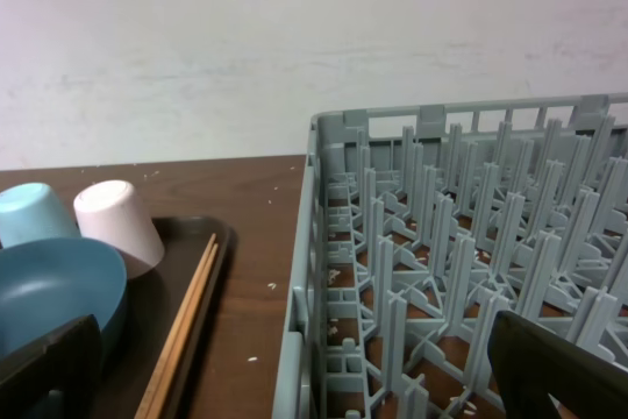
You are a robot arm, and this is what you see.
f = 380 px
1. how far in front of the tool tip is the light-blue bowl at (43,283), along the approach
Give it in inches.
8.8 in
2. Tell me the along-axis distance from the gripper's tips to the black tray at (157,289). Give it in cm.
22.4 cm
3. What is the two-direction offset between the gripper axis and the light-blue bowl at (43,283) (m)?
0.246 m left / 0.145 m down
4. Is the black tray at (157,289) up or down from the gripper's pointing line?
Down
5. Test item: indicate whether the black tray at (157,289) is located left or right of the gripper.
Left
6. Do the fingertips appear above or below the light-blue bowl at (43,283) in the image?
Below
